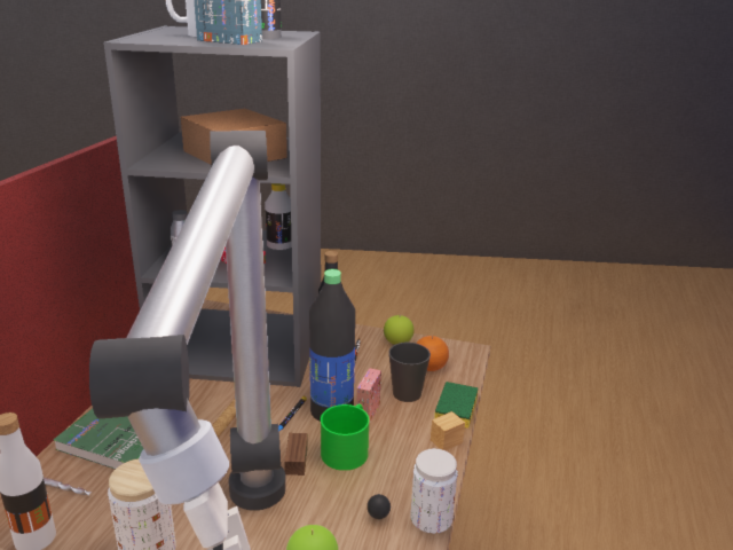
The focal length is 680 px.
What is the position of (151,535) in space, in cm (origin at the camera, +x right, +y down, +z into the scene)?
(-31.4, 38.1, 98.7)

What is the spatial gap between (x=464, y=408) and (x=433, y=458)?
0.294m

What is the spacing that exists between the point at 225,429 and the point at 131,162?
1.781ft

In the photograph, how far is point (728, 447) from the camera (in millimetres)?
2434

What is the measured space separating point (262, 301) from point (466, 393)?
0.545 metres

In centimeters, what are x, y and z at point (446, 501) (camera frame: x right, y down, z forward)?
(12.5, 35.6, 106.5)

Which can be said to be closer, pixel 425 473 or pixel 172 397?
pixel 172 397

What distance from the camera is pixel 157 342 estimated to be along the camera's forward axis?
63.0cm

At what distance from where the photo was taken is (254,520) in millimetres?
1111

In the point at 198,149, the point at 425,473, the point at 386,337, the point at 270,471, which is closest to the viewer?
the point at 425,473

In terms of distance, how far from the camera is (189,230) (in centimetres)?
79.3

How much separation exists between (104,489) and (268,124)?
2.398 feet

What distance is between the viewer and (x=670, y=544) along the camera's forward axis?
202.2 cm

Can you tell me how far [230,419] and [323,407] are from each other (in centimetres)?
18.3

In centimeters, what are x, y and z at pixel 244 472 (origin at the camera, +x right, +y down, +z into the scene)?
(-20.3, 32.8, 112.4)

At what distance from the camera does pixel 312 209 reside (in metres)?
1.457

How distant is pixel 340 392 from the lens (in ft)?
4.316

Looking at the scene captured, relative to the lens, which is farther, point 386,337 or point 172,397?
point 386,337

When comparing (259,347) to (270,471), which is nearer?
(259,347)

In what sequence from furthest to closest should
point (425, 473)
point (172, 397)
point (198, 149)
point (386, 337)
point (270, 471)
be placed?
point (386, 337)
point (198, 149)
point (270, 471)
point (425, 473)
point (172, 397)

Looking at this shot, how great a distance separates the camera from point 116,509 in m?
0.964

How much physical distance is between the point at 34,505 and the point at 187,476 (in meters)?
0.534

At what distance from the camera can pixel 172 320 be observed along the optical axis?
2.209 feet
